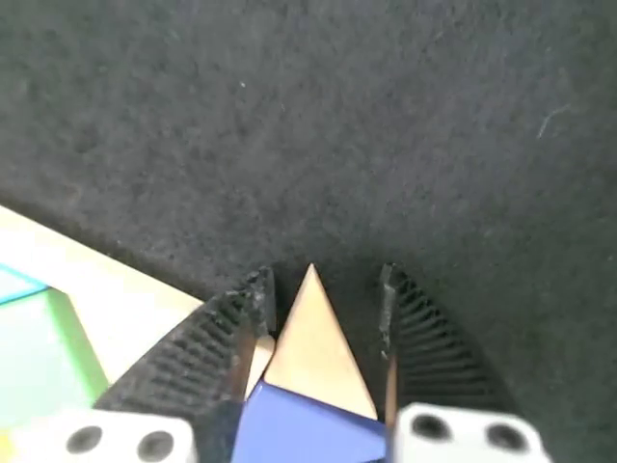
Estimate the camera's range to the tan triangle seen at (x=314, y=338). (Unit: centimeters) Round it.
About 12 cm.
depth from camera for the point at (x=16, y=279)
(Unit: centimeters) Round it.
About 12 cm.
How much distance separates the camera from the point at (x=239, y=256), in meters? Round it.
About 0.12 m.
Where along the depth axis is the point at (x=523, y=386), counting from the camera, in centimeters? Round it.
About 13 cm.
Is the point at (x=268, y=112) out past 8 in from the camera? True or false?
False.
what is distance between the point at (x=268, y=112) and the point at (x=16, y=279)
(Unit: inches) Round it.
About 3 in.
